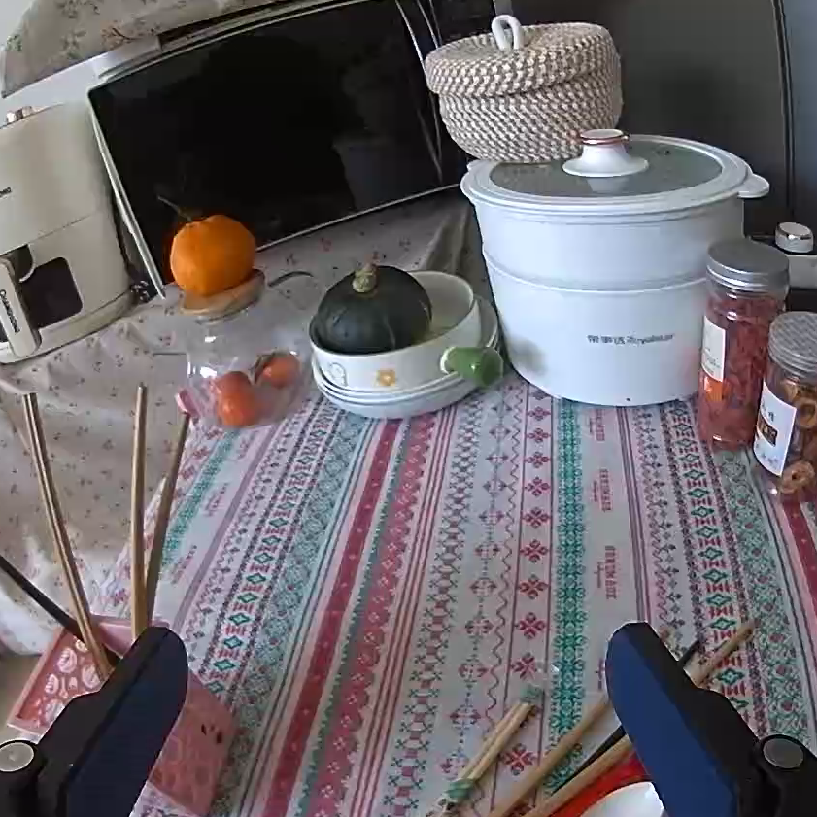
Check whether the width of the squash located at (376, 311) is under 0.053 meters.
no
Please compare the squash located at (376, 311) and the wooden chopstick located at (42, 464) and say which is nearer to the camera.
the wooden chopstick
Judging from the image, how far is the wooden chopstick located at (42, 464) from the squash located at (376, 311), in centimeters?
29.5 centimeters
